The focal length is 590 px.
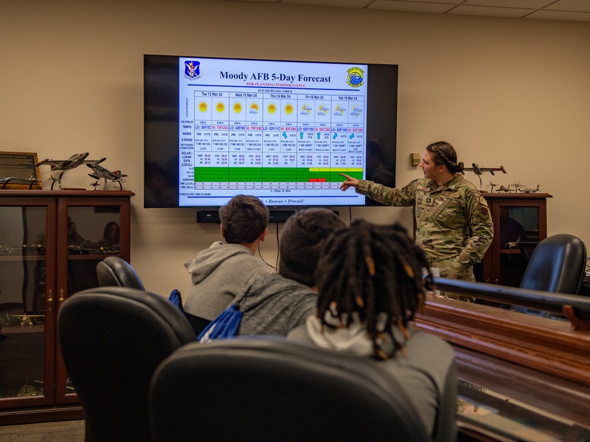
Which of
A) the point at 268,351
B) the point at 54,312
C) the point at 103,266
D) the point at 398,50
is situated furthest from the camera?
the point at 398,50

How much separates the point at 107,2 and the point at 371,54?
1677 millimetres

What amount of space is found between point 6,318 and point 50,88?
1350mm

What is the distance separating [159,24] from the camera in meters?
3.57

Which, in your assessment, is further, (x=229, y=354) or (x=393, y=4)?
(x=393, y=4)

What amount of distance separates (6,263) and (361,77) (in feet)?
7.67

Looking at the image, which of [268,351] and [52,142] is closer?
[268,351]

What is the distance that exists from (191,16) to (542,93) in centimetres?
246

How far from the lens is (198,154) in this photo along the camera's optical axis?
3.52 m

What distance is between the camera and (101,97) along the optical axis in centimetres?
352

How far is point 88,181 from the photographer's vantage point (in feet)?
11.5

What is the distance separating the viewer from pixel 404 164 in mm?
3902

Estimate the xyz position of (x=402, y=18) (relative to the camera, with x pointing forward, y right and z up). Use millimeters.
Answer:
(3894, 715, 1345)

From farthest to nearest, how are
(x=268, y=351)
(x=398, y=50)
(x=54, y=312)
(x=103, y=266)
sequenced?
(x=398, y=50)
(x=54, y=312)
(x=103, y=266)
(x=268, y=351)

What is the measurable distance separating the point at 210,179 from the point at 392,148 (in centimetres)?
117

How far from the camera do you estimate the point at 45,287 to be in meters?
3.22

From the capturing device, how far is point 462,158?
13.1 ft

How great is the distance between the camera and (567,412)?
1022mm

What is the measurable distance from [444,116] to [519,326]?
9.15 ft

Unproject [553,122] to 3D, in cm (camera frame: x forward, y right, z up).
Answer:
(414, 183, 70)

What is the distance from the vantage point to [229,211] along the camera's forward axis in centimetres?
206

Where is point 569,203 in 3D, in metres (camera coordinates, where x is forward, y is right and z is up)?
(4.17, 1.95, 0.12)
